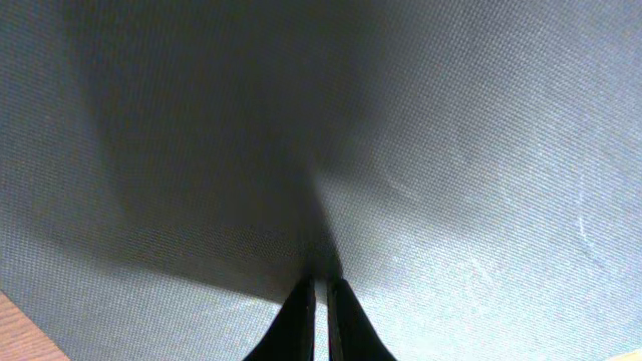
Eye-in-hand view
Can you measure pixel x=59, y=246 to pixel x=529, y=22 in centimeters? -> My estimate is 12.1 cm.
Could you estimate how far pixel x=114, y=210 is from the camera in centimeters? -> I'd estimate 7.8 cm.
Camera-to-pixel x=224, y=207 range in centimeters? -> 8.0 cm or so.
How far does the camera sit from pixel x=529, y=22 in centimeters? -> 6.9 cm.
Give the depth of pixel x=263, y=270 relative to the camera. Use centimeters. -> Around 8.8 cm.
